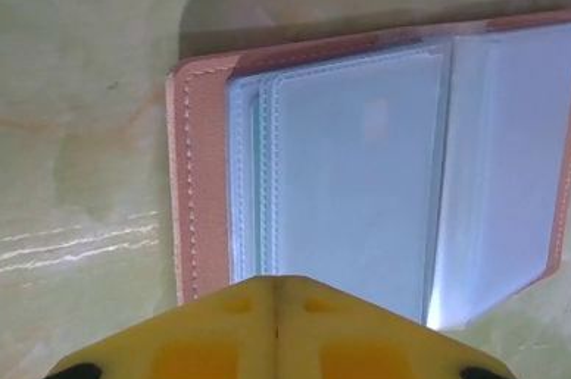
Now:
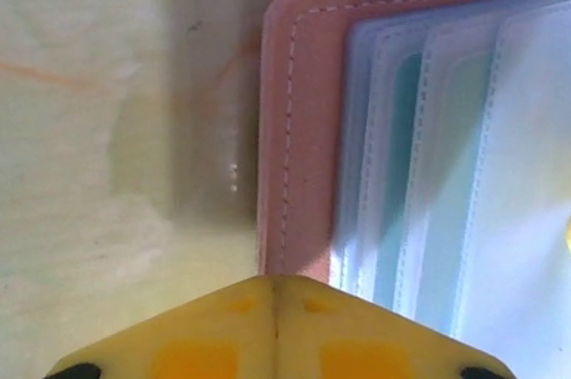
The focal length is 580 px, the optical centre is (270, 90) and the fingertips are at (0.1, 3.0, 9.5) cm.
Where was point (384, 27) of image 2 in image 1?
[248, 81]
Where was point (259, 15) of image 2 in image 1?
[160, 77]
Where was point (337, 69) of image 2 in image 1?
[222, 112]
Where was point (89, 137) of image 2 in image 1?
[40, 164]
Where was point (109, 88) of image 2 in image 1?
[53, 130]
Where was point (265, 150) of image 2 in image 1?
[173, 171]
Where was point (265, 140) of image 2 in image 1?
[173, 164]
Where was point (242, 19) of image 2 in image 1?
[145, 79]
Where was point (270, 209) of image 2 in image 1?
[180, 214]
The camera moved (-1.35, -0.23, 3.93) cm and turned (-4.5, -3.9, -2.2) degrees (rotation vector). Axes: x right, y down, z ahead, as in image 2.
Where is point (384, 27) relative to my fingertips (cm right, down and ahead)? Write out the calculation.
Same point in image 1: (248, 81)
Lens distortion: small
Without the rotation = (248, 81) rotated by (4.5, 3.9, 2.2) degrees = (289, 35)
Parallax in x = 289 - 384 = -95 px
Pixels from centre = 289 - 270 = 19 px
Depth = (focal length * move right - pixels from centre * move ahead) / parallax = (580 * (-1.35) - 19 * 3.93) / (-95) = (-783 - 74.67) / (-95) = -857.67 / (-95) = 9.0 cm
Right of the camera = (x - centre x) * depth / focal length = (384 - 270) * 9.0 / 580 = 1.8 cm
Down from the camera = (y - centre y) * depth / focal length = (27 - 90) * 9.0 / 580 = -1.0 cm
Offset = (right, down, depth) - fingertips = (1.8, -1.0, 9.0) - (0.1, 3.0, 9.5) = (1.7, -4.0, -0.5) cm
Would the fingertips close on that exact spot? no
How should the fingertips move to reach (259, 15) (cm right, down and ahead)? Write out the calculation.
Same point in image 1: (160, 77)
Lens distortion: small
Without the rotation = (160, 77) rotated by (4.5, 3.9, 2.2) degrees = (201, 28)
Parallax in x = 201 - 259 = -58 px
Pixels from centre = 201 - 270 = -69 px
Depth = (focal length * move right - pixels from centre * move ahead) / parallax = (580 * (-1.35) - (-69) * 3.93) / (-58) = (-783 - (-271.17)) / (-58) = -511.83 / (-58) = 8.8 cm
Right of the camera = (x - centre x) * depth / focal length = (259 - 270) * 8.8 / 580 = -0.2 cm
Down from the camera = (y - centre y) * depth / focal length = (15 - 90) * 8.8 / 580 = -1.1 cm
Offset = (right, down, depth) - fingertips = (-0.2, -1.1, 8.8) - (0.1, 3.0, 9.5) = (-0.3, -4.1, -0.7) cm
Would the fingertips close on that exact spot? no
